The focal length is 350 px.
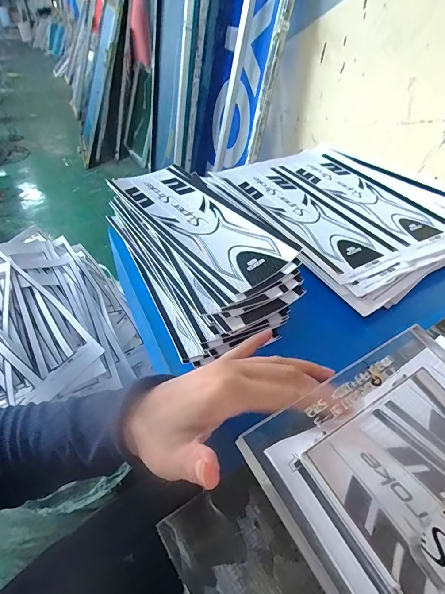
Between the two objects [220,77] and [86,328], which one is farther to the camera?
[220,77]

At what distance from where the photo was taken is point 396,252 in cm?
43.7

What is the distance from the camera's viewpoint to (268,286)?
13.62 inches

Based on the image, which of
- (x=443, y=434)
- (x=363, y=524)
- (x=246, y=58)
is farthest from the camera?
(x=246, y=58)

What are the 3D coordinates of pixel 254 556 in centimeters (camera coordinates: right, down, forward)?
(1.9, 15.7, 21.5)

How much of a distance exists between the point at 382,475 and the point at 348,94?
1.38 meters

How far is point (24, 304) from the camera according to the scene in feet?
2.29

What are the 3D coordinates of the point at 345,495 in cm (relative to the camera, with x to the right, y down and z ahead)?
(6.8, 11.0, 19.8)

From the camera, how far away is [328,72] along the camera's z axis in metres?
1.32

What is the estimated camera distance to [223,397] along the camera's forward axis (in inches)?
9.22

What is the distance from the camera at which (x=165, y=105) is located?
228.6cm

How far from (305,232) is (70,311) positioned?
51.7cm

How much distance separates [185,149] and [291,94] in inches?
27.66

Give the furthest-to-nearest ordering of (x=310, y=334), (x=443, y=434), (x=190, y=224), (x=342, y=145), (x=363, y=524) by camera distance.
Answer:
1. (x=342, y=145)
2. (x=190, y=224)
3. (x=310, y=334)
4. (x=443, y=434)
5. (x=363, y=524)

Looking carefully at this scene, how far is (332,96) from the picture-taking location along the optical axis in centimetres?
133.0

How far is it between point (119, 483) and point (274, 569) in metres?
0.49

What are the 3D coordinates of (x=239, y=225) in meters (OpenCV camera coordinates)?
(0.020, -0.085, 0.417)

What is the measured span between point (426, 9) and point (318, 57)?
443mm

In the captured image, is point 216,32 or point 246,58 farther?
point 216,32

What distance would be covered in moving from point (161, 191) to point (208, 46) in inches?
68.97

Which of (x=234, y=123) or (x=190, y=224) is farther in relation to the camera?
(x=234, y=123)

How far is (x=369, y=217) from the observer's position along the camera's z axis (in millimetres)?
508
